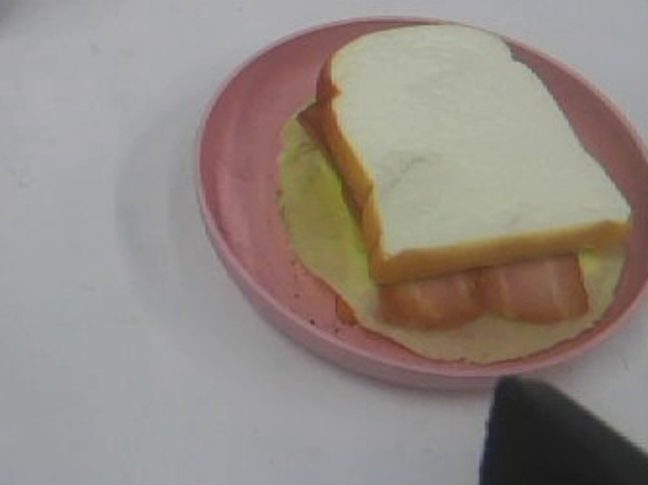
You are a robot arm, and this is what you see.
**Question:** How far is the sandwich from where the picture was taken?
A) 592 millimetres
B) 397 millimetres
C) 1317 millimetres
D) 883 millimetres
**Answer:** B) 397 millimetres

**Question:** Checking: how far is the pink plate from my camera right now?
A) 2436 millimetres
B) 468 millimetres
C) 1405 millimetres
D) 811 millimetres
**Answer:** B) 468 millimetres

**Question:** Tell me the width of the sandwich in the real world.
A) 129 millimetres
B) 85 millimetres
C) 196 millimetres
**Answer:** A) 129 millimetres

